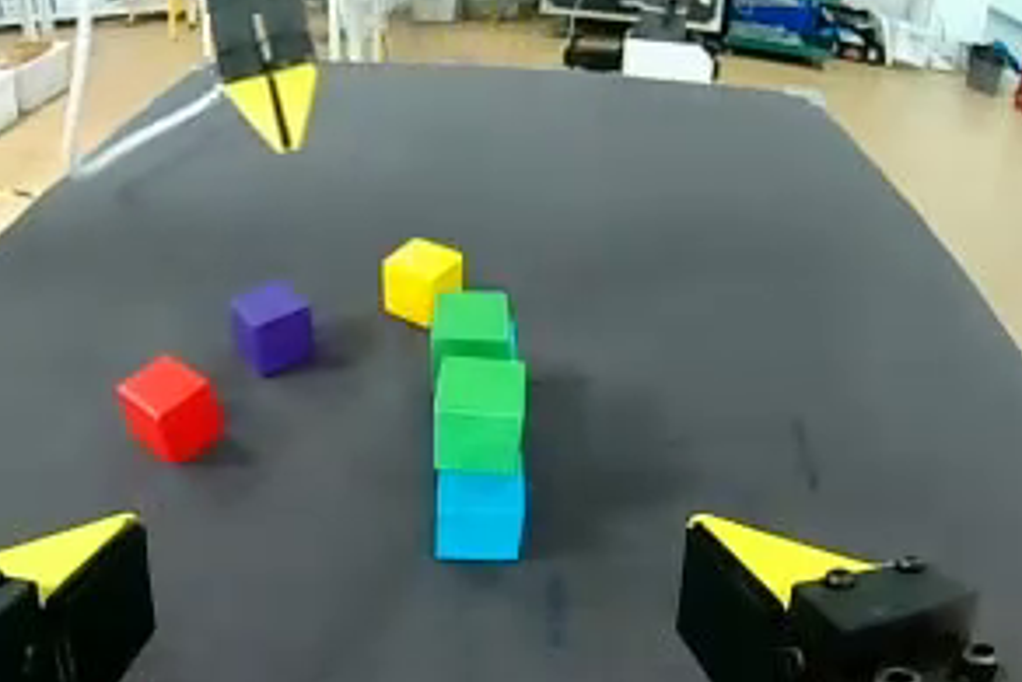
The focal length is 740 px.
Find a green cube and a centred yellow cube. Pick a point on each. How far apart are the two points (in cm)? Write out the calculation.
Green cube: at (477, 389), depth ~ 25.0 cm
Centred yellow cube: at (425, 267), depth ~ 37.5 cm
Gap in the image plane ~ 4.7 cm
Depth gap = 37.5 - 25.0 = 12.5 cm
Straight-line distance = sqrt(gap in the image plane**2 + depth gap**2) = sqrt(4.7**2 + 12.5**2) = 13.4 cm
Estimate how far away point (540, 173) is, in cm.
53.8
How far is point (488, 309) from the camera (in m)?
0.290
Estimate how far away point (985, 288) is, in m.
1.764
